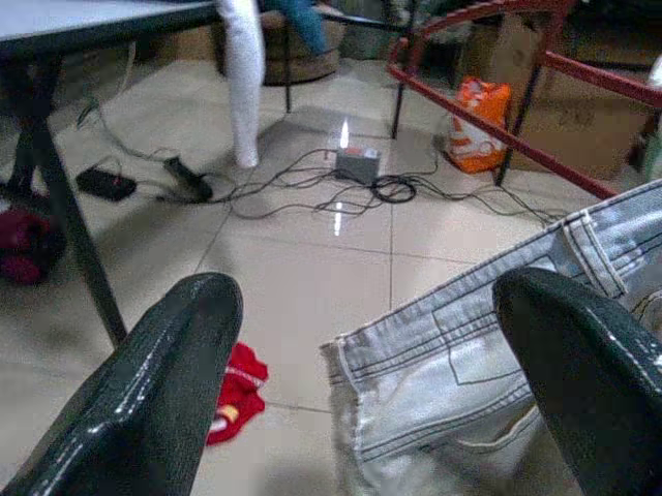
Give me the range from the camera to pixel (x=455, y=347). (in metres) 0.231
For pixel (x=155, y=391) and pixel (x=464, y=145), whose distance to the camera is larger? pixel (x=464, y=145)
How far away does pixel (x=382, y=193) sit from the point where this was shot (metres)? 1.520
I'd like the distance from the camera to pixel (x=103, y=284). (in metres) 0.696
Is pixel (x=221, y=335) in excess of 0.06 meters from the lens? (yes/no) yes
